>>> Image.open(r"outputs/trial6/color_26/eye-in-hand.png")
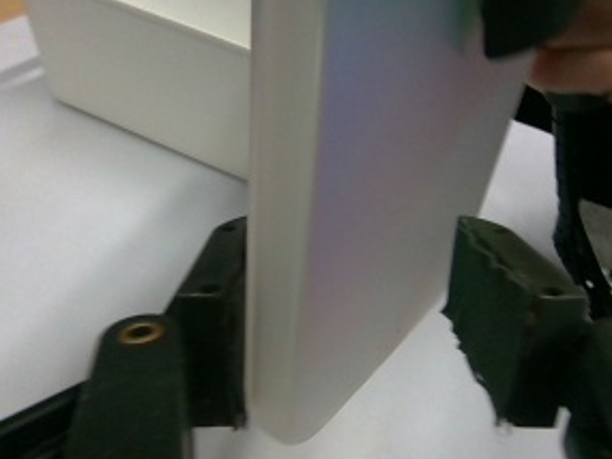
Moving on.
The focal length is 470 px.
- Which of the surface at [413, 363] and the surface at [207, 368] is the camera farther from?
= surface at [413, 363]
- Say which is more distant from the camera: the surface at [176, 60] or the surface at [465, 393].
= surface at [176, 60]
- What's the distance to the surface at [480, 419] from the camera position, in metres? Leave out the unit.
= 0.221
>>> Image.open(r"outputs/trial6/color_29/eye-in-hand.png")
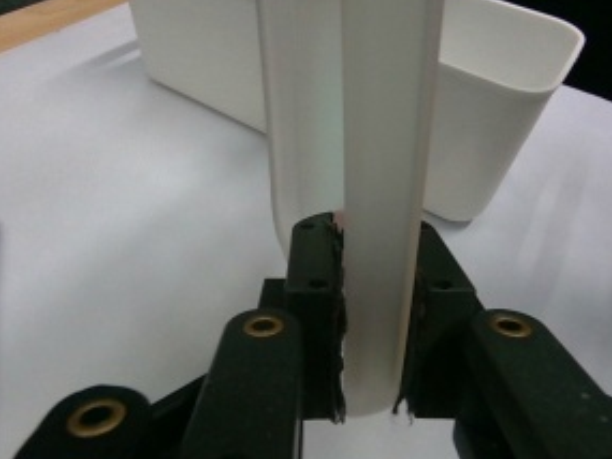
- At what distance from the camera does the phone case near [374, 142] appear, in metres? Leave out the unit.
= 0.061
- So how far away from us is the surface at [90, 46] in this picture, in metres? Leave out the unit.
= 0.383
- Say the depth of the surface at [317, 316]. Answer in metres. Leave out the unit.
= 0.077
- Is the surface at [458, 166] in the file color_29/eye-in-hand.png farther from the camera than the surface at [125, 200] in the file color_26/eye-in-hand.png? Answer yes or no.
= No.
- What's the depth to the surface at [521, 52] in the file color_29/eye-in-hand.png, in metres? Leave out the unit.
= 0.280
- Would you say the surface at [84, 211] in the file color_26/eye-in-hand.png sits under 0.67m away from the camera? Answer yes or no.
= Yes.
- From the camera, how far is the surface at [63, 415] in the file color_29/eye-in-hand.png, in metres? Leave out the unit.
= 0.057
